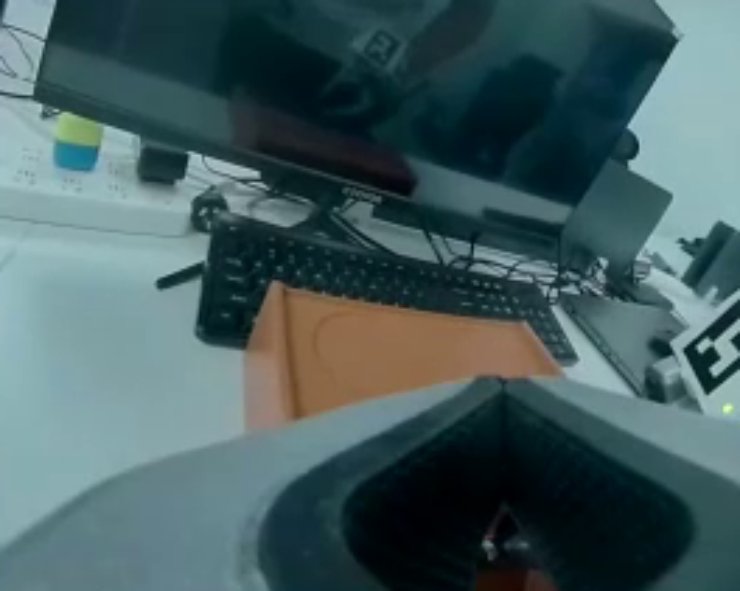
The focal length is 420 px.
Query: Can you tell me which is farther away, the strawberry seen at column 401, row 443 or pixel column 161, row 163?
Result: I can't find the strawberry in this picture.
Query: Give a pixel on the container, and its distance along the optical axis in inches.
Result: column 402, row 348, 13 in
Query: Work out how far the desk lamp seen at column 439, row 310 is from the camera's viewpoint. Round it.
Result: I don't see the desk lamp anywhere in the frame.
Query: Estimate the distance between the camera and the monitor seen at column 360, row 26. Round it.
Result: 13 in from the camera.
